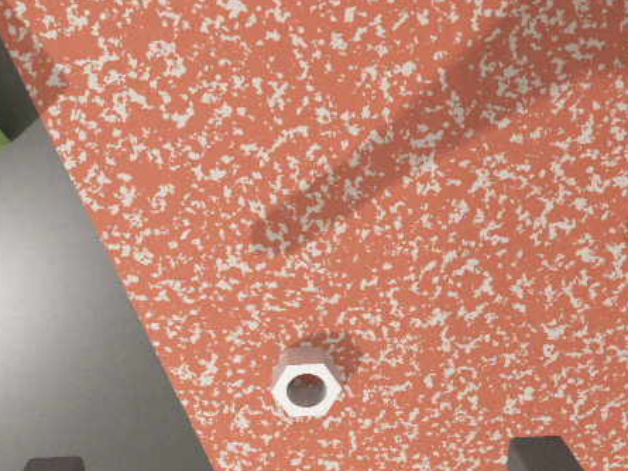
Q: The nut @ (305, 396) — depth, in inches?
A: That's 6.0 inches.
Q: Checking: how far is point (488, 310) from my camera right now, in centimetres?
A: Point (488, 310) sits about 15.0 centimetres away.
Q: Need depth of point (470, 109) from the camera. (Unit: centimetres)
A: Maybe 13.1 centimetres.
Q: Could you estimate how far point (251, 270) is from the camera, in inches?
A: Roughly 5.6 inches.
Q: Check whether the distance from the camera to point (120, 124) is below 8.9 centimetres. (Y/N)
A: N.
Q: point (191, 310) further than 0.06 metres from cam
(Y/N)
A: Y.
